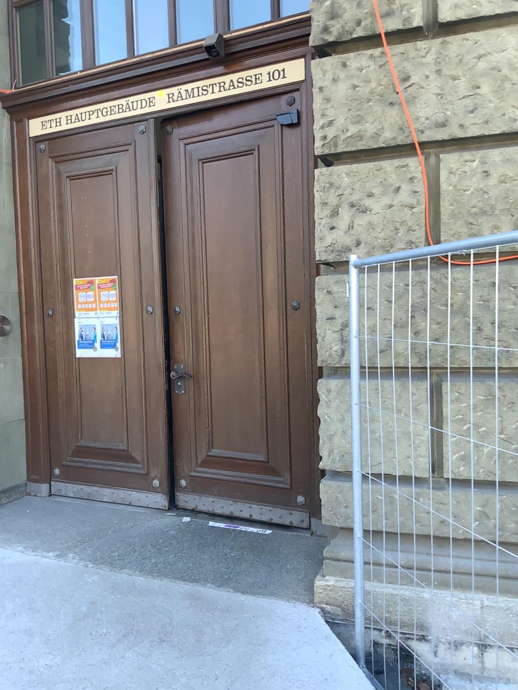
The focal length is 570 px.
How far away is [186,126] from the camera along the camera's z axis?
13.0ft

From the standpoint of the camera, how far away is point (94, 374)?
4.39m

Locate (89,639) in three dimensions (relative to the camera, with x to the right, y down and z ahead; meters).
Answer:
(-0.76, 1.35, 2.57)

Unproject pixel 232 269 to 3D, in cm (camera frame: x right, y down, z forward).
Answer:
(-18, -46, 389)

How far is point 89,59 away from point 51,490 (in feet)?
10.9

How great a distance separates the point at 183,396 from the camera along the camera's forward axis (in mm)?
4129

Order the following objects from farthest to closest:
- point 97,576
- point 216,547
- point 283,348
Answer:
point 283,348
point 216,547
point 97,576

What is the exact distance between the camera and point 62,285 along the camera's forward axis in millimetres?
4449

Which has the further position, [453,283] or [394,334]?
[394,334]

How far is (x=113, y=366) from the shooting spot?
4.31 m

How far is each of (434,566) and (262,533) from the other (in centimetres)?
129

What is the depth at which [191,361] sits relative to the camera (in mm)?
4094

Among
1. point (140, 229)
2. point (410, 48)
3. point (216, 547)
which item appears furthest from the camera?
point (140, 229)

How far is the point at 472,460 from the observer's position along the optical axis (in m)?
2.54

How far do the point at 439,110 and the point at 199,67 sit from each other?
190cm

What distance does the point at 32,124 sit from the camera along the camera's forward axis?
14.7ft

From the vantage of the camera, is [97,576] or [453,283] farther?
[97,576]

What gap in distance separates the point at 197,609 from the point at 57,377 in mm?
2402

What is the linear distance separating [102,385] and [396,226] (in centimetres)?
267

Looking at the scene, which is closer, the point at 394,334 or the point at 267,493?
the point at 394,334

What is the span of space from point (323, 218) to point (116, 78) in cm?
232

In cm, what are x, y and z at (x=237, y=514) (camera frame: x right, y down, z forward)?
(-14, 121, 390)

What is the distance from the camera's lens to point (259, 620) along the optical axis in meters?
2.67
